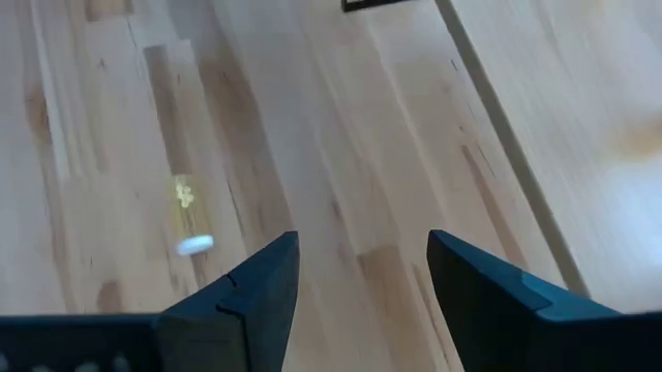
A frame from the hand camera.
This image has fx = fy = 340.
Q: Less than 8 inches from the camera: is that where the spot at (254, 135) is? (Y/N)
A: N.
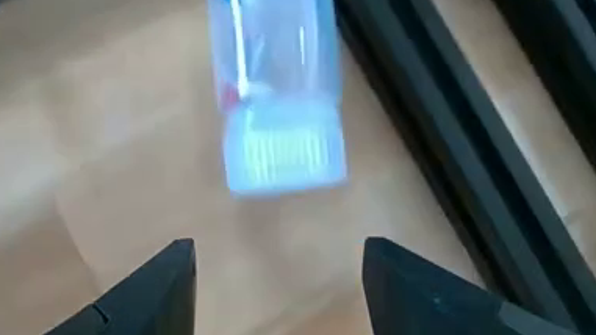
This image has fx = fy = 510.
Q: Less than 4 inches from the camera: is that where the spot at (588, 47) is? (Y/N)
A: N.
